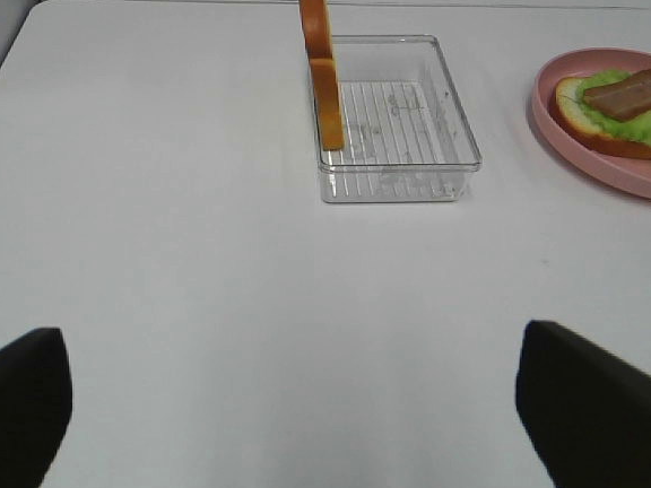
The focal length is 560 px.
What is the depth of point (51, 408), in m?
0.11
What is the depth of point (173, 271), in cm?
43.1
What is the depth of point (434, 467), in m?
0.34
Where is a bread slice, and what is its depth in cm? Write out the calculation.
Location: (569, 114)
Endpoints: (556, 87), (629, 157)
Size in pixels = √((629 − 556)² + (157 − 87)²) = 101 px
Actual size ≈ 9.8 cm
Distance from the camera = focal length × actual size / size in pixels = 560 × 9.8 / 101 = 54.3 cm
